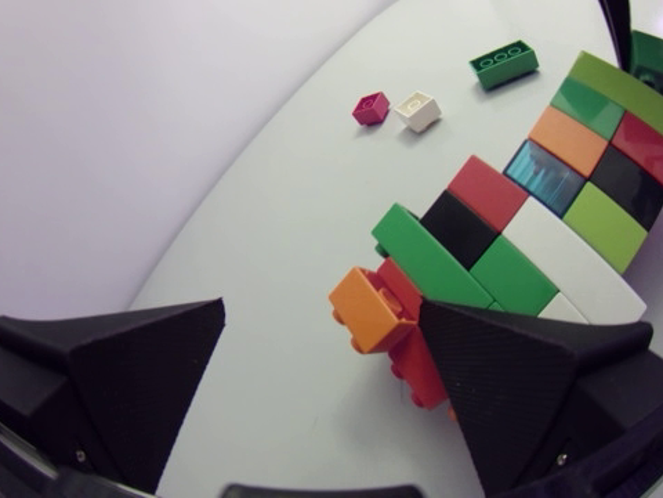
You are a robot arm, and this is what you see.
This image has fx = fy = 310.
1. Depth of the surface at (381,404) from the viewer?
~158 mm
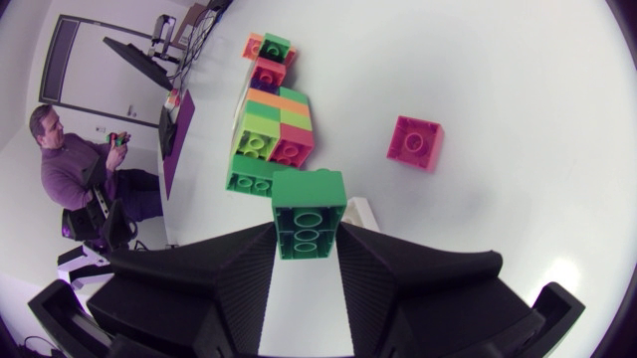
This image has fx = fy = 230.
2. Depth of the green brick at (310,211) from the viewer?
~92 mm
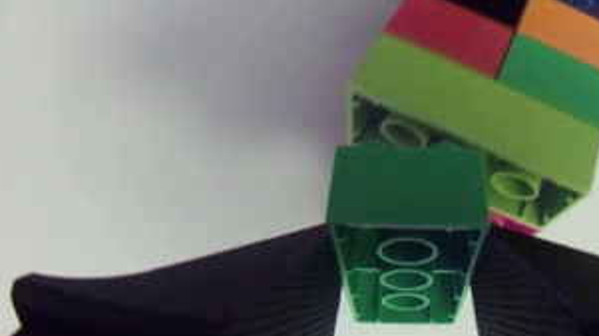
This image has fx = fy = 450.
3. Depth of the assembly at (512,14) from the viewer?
~109 mm
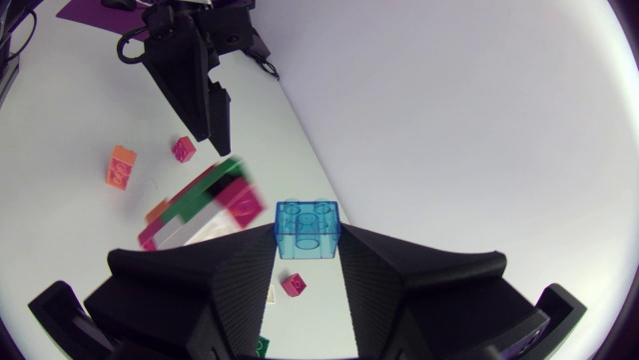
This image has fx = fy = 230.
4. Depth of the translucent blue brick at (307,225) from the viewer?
~102 mm
